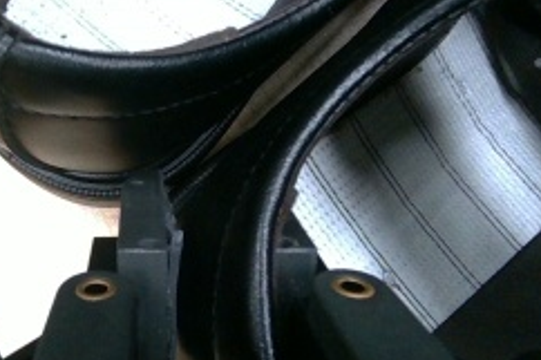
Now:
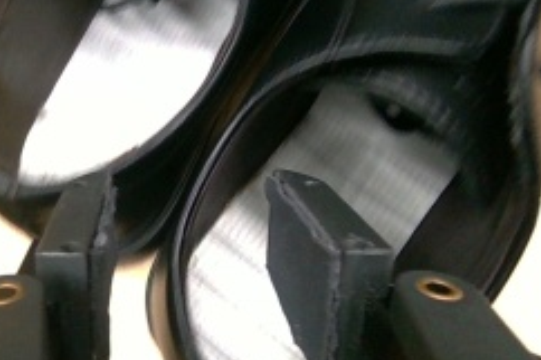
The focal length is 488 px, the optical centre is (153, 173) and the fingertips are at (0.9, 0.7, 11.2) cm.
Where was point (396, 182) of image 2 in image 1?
[492, 187]
